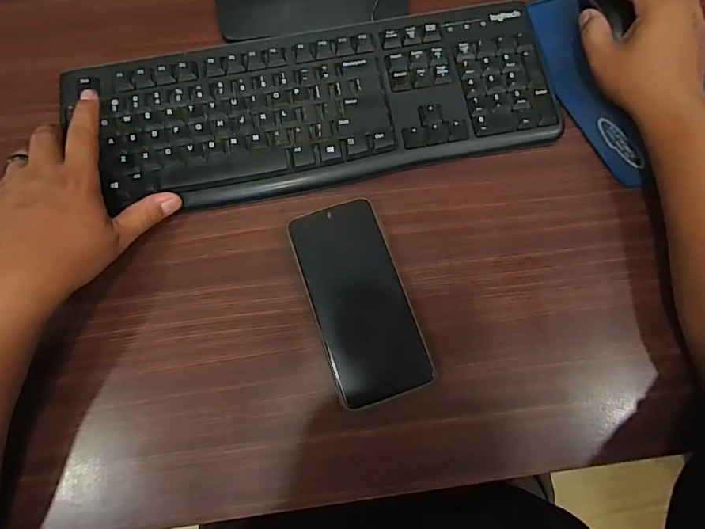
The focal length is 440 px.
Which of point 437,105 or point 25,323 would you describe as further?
point 437,105

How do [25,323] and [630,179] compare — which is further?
[630,179]

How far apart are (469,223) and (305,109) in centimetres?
17.7

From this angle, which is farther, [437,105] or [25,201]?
[437,105]

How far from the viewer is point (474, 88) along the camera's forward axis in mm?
403

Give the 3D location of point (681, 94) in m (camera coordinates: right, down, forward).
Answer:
(0.262, -0.135, 0.355)

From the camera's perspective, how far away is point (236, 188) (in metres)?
0.389

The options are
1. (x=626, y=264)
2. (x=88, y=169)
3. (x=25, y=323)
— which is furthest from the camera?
(x=626, y=264)

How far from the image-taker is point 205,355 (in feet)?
1.191

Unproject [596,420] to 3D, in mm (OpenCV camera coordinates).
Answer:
(189, 121, 345)

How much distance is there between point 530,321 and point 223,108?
0.323m

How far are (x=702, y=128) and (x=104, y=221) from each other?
18.25 inches

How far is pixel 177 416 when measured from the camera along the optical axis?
347mm

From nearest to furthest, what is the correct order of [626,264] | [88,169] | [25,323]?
[25,323] < [88,169] < [626,264]

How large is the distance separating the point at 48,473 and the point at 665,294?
513mm

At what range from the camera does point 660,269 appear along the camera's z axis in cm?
38.0

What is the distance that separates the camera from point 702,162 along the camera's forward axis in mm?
343

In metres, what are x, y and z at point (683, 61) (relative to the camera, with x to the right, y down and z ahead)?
(0.266, -0.163, 0.358)

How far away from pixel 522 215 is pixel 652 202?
113mm

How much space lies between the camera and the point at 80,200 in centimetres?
32.6

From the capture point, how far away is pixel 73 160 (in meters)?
0.337

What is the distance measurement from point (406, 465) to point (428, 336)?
0.101m

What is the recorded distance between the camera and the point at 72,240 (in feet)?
1.020
